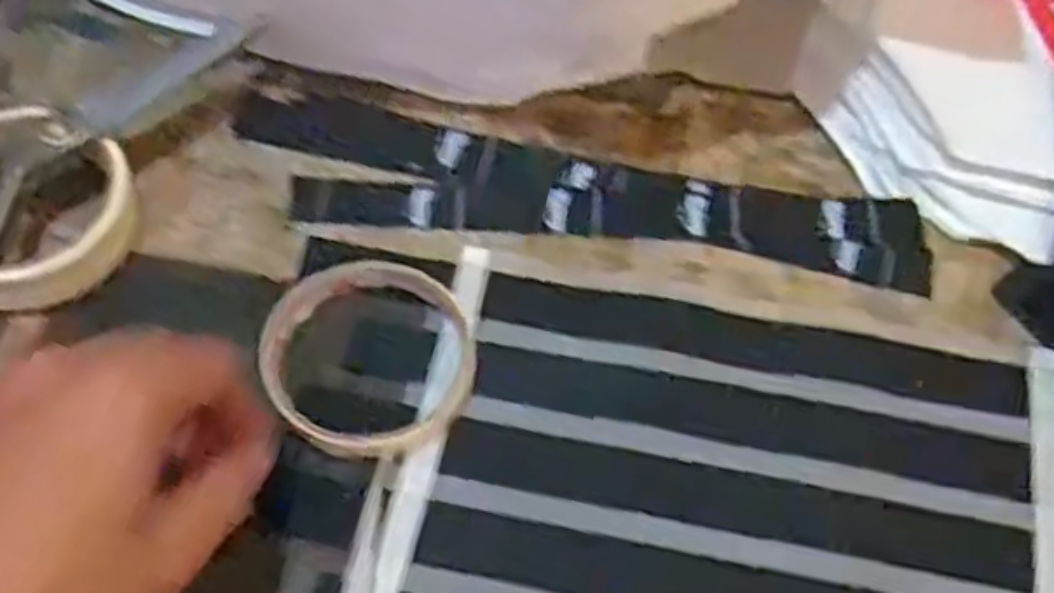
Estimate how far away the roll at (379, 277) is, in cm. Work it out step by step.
Endpoints: (257, 359), (476, 359)
True span ≈ 8.9 cm
Span in pixels = 476 − 257 = 219 px
Focal length ≈ 1030 px
Depth = focal length × true span ÷ span in pixels = 1030 × 8.9 ÷ 219 = 41.9 cm
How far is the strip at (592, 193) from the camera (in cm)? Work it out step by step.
Endpoints: (239, 131), (929, 258)
True span ≈ 31.8 cm
Span in pixels = √((929 − 239)² + (258 − 131)²) = 702 px
Depth = focal length × true span ÷ span in pixels = 1030 × 31.8 ÷ 702 = 46.7 cm
